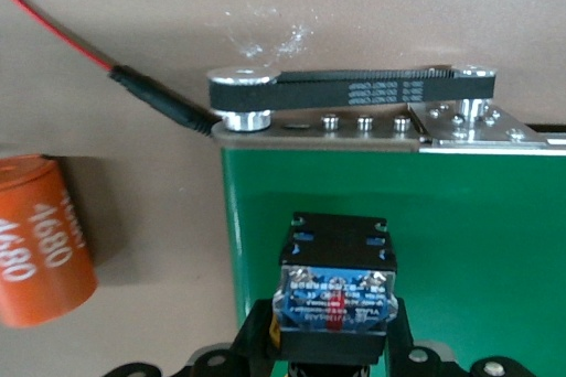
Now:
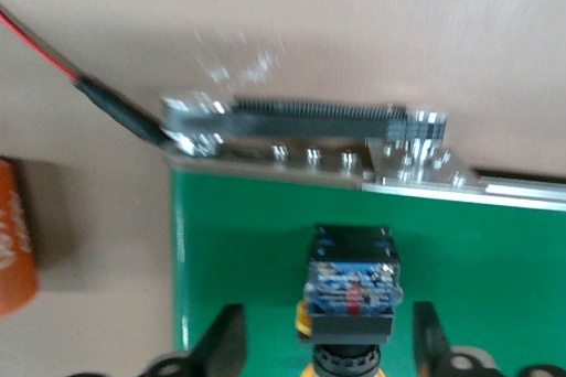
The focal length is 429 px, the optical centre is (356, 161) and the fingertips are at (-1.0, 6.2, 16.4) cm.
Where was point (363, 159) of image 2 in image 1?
[414, 122]
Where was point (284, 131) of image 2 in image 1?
[331, 102]
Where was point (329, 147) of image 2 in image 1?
[376, 113]
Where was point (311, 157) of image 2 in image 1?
[363, 125]
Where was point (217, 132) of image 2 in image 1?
[265, 108]
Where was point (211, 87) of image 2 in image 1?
[247, 64]
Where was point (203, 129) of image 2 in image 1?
[249, 105]
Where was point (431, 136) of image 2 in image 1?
[480, 93]
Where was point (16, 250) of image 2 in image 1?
[71, 246]
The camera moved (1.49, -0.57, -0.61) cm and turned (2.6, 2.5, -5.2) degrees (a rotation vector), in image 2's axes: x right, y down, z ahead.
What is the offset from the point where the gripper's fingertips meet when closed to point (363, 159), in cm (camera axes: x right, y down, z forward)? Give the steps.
In image 1: (414, 122)
Lens distortion: small
Corrected for the turn = (414, 122) rotated by (-2.6, -2.5, 5.2) degrees = (397, 146)
Disparity in x = 397 - 363 = 34 px
Pixels from centre = 397 - 356 = 41 px
Depth = (focal length × move right - pixels from centre × move ahead) / disparity = (429 × 1.49 - 41 × (-0.61)) / 34 = (639.21 - (-25.01)) / 34 = 664.22 / 34 = 19.5 cm
Right of the camera = (x - centre x) × depth / focal length = (363 - 356) × 19.5 / 429 = 0.3 cm
Down from the camera = (y - centre y) × depth / focal length = (159 - 161) × 19.5 / 429 = -0.1 cm
Offset = (right, down, depth) - fingertips = (0.3, -0.1, 19.5) - (-1.0, 6.2, 16.4) = (1.3, -6.3, 3.1) cm
Would the fingertips close on that exact spot? no
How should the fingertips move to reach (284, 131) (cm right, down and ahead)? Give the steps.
In image 1: (331, 102)
Lens distortion: small
Corrected for the turn = (331, 102) rotated by (-2.6, -2.5, 5.2) degrees = (317, 119)
Disparity in x = 317 - 284 = 33 px
Pixels from centre = 317 - 356 = -39 px
Depth = (focal length × move right - pixels from centre × move ahead) / disparity = (429 × 1.49 - (-39) × (-0.61)) / 33 = (639.21 - 23.79) / 33 = 615.42 / 33 = 18.6 cm
Right of the camera = (x - centre x) × depth / focal length = (284 - 356) × 18.6 / 429 = -3.1 cm
Down from the camera = (y - centre y) × depth / focal length = (131 - 161) × 18.6 / 429 = -1.3 cm
Offset = (right, down, depth) - fingertips = (-3.1, -1.3, 18.6) - (-1.0, 6.2, 16.4) = (-2.1, -7.5, 2.2) cm
Would the fingertips close on that exact spot? no
